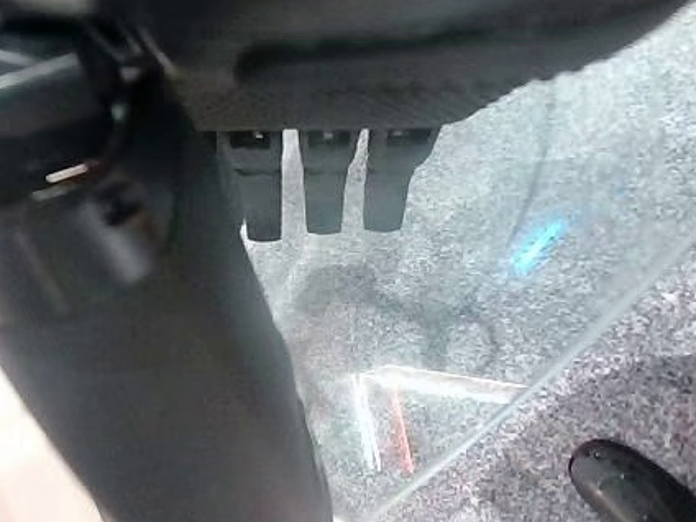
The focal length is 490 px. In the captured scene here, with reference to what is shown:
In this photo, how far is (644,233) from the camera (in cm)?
50.6

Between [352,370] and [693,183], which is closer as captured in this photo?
[693,183]

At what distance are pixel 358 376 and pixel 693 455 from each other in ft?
1.10

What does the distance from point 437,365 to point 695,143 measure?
0.32m

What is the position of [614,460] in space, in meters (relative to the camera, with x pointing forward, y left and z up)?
(0.511, -0.249, -0.190)

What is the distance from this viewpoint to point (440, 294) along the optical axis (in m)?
0.59

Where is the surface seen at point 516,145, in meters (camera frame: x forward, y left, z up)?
(0.548, -0.171, 0.120)

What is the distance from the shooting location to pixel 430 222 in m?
0.60

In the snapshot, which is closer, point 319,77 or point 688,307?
point 319,77

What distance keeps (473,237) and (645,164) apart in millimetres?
165

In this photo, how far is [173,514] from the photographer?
0.07 metres

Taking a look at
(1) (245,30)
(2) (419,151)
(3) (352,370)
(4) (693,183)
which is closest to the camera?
(1) (245,30)

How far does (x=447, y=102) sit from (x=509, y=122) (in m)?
0.52

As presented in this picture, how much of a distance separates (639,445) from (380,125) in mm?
556

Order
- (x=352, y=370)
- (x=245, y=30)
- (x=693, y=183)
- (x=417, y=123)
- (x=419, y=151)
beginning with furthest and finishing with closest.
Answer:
(x=352, y=370)
(x=693, y=183)
(x=419, y=151)
(x=417, y=123)
(x=245, y=30)

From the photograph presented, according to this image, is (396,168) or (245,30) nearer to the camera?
(245,30)

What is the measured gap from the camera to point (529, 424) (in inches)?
21.92

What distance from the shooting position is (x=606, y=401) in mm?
526

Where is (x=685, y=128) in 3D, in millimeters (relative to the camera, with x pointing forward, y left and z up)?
(488, -294, 117)

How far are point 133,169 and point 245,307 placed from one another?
2.6 centimetres

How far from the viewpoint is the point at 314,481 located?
0.10 metres

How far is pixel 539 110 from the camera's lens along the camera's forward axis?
0.54m

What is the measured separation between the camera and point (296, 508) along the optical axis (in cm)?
9.1
